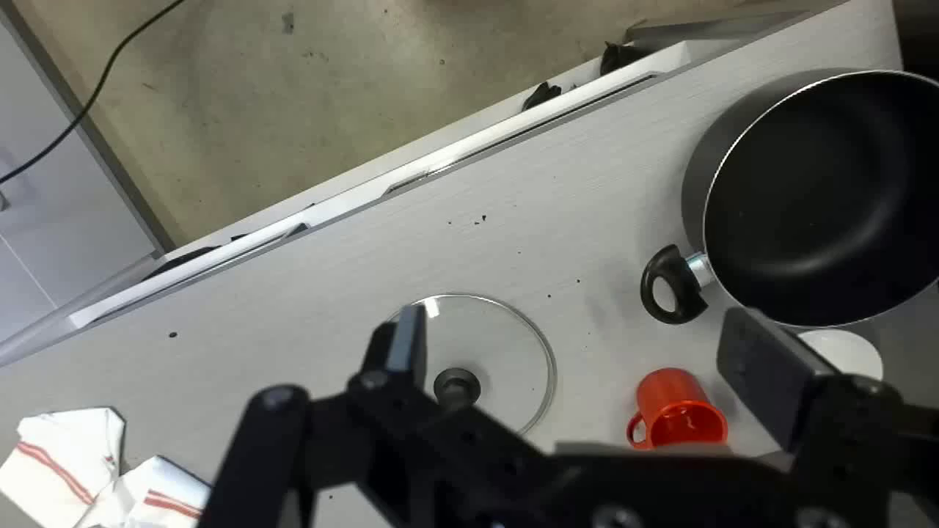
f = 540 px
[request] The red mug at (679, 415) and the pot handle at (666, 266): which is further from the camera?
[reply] That's the red mug.
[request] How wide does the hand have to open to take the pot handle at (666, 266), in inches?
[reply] Around 2.2 in, I'd say.
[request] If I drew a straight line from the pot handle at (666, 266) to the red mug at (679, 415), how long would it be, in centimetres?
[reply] I get 23.5 cm.
